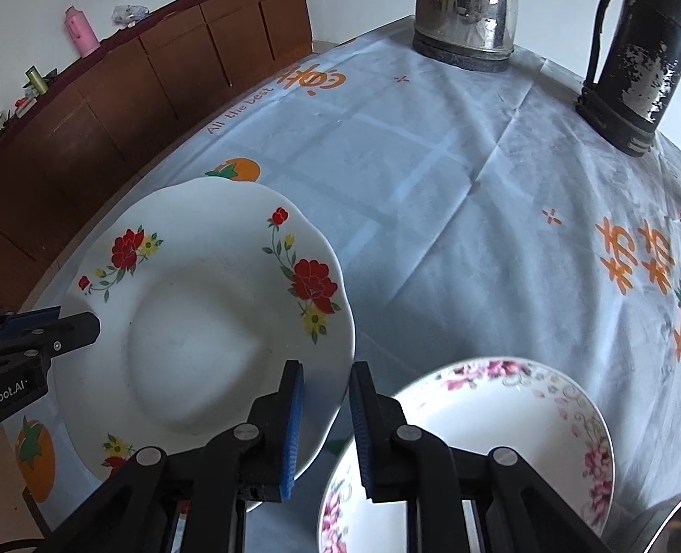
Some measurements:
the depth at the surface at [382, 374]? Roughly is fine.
about 19 cm
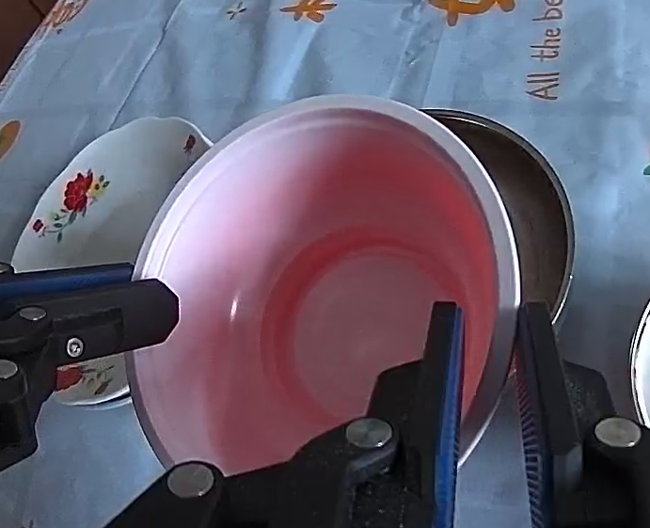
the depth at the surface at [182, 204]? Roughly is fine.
about 17 cm
